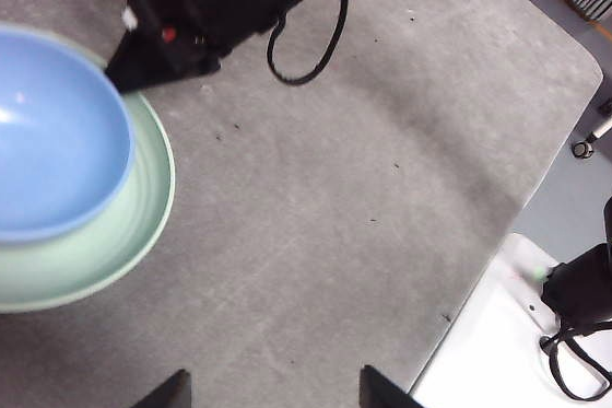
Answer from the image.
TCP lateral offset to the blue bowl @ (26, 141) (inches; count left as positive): 6
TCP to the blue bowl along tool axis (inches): 9
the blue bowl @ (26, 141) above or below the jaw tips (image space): above
